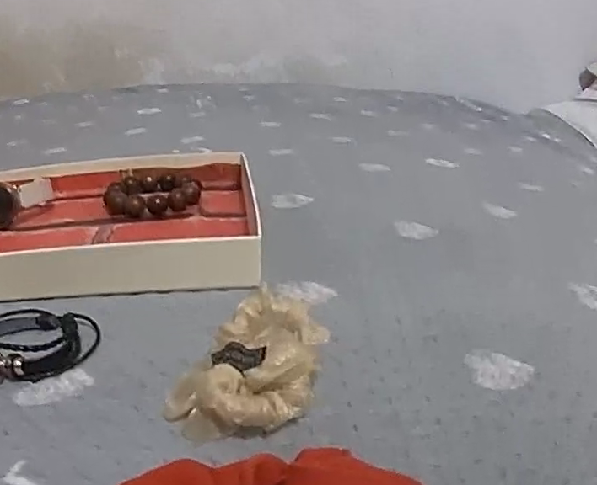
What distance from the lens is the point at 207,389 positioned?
187mm

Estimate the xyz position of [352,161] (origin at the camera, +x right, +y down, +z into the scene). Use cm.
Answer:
(6.8, -10.4, 65.4)

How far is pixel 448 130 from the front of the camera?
970 mm

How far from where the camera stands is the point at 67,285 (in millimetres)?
304

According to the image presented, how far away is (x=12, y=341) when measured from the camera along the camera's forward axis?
25.6cm

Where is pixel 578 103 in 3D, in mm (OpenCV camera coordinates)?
(889, -492, 1480)

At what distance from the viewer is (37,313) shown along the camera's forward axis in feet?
0.942

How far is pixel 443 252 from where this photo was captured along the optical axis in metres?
0.396

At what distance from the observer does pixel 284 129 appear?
83.9cm

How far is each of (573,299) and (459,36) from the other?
55.69 inches

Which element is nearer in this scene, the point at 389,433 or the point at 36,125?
the point at 389,433

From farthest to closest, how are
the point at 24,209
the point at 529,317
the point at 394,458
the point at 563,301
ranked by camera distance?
1. the point at 24,209
2. the point at 563,301
3. the point at 529,317
4. the point at 394,458

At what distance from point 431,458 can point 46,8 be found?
5.332 ft

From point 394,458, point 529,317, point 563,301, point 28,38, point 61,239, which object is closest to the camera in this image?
point 394,458

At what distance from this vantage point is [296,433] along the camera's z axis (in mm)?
199

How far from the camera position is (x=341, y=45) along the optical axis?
4.936ft

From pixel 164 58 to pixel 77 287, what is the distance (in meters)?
1.319

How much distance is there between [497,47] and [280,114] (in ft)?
3.146

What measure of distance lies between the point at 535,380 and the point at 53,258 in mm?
284

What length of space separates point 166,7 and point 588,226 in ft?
4.319

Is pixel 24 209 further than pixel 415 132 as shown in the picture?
No

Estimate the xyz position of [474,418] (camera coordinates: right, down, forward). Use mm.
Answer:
(79, 76, 211)

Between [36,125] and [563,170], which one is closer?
[563,170]
